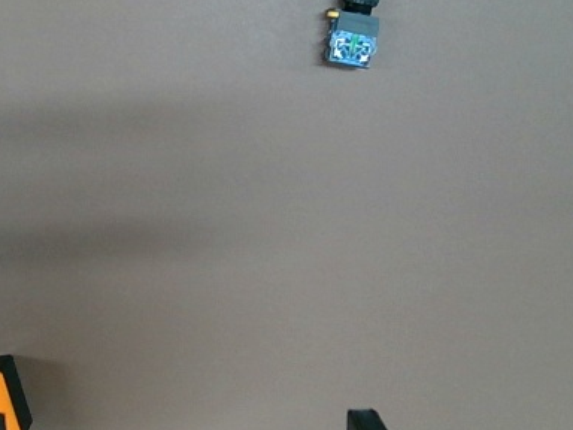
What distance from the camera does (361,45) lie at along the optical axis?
0.453 meters

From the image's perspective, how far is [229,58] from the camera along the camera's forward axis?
467 mm

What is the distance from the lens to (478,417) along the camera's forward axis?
602mm

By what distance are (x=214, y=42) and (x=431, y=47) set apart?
0.585 feet

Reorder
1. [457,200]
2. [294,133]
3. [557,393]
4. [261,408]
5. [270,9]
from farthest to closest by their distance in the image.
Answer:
[557,393] → [261,408] → [457,200] → [294,133] → [270,9]

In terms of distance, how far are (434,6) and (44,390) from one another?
0.487m

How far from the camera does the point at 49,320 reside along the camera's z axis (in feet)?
1.669

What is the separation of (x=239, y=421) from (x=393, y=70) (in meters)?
0.357

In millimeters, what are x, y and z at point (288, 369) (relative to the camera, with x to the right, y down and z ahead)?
(1, 148, 557)

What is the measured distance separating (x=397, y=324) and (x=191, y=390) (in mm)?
205

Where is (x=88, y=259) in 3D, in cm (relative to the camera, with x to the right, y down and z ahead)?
(-17.6, 3.9, 49.8)

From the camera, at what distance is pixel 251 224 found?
1.672 feet

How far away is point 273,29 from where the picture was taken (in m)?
0.465

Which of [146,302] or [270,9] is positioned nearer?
[270,9]

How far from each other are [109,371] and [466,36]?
43.1 centimetres

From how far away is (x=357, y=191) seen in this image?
51.5 cm

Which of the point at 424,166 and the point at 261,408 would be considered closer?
the point at 424,166

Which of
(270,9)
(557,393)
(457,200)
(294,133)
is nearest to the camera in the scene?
(270,9)

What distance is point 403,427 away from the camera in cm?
59.4

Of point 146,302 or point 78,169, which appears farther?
point 146,302

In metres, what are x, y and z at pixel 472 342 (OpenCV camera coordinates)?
(0.175, 0.122, 0.575)

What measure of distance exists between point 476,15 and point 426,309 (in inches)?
10.27

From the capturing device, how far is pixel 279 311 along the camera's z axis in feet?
1.765
